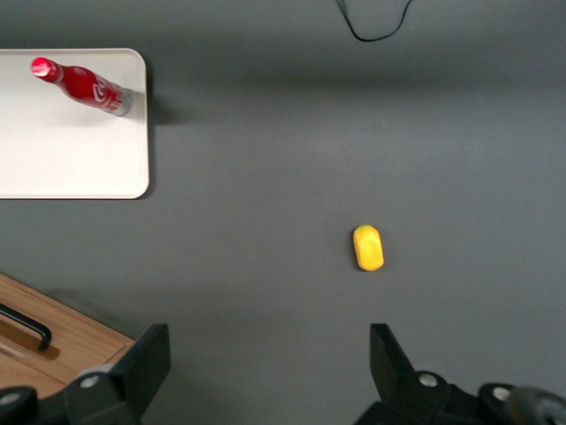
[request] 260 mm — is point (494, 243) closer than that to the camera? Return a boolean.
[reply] False
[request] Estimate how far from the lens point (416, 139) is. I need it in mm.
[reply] Seen from the camera, point (416, 139) lies at a depth of 607 mm.
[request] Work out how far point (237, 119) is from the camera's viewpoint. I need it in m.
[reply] The range from the camera to point (237, 119) is 0.610 m.
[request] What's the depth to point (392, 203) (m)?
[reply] From the viewpoint of this photo, point (392, 203) is 0.616 m away.
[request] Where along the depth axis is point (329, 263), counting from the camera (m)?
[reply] The z-distance from the camera to point (329, 263) is 0.626 m.
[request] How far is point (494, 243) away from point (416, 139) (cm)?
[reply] Taking depth into account, point (494, 243) and point (416, 139) are 23.9 cm apart.
